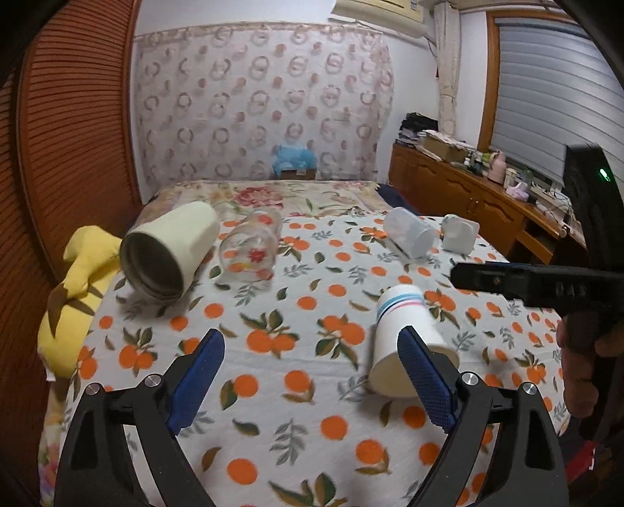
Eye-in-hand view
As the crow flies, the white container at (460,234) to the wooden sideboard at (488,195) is 123.4 cm.
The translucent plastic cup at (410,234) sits 32.4 cm from the camera.
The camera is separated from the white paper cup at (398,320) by 17.2 cm.
